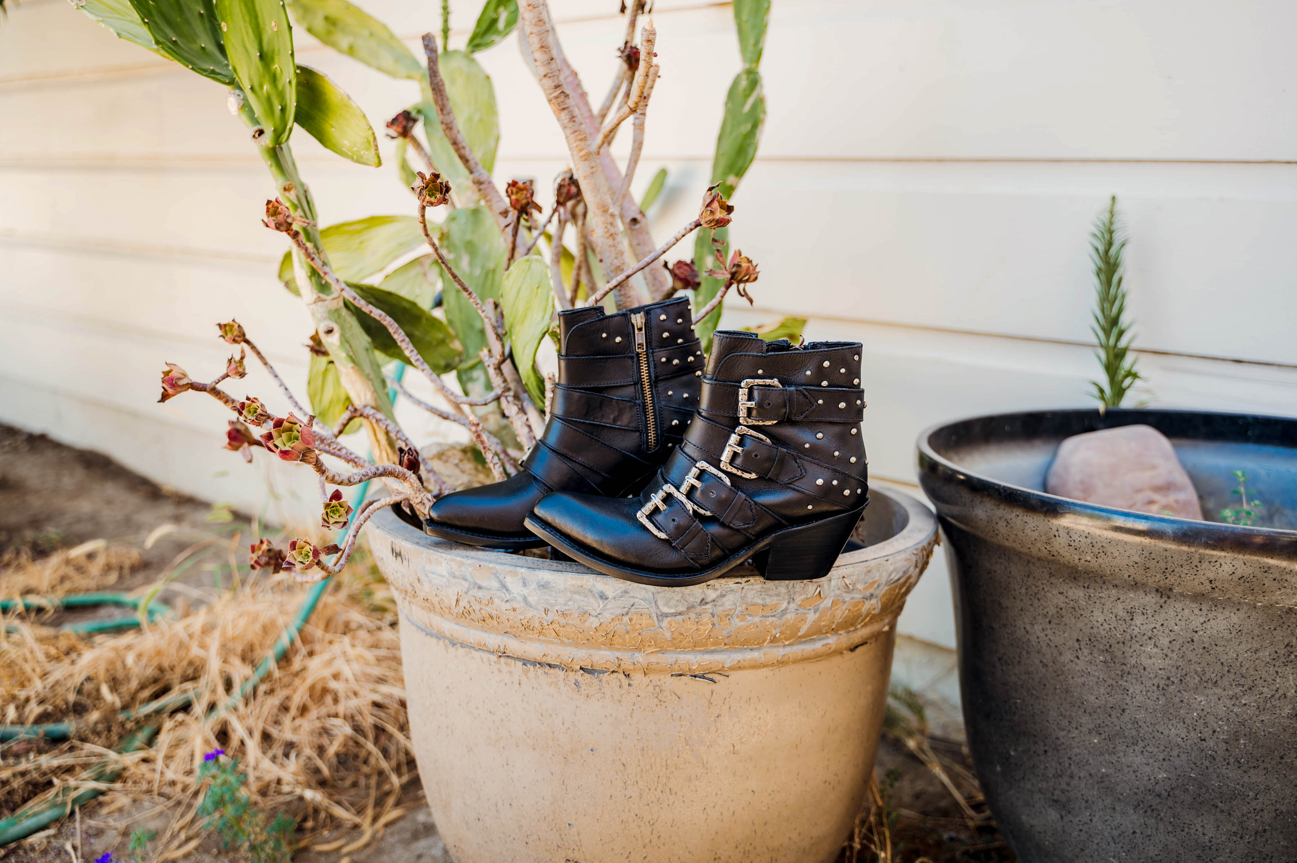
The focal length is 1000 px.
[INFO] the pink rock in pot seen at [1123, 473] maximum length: 141 mm
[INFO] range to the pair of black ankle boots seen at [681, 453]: 789 mm
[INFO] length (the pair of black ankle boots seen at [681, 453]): 336 mm
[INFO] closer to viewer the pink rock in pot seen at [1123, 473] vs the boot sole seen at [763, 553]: The boot sole
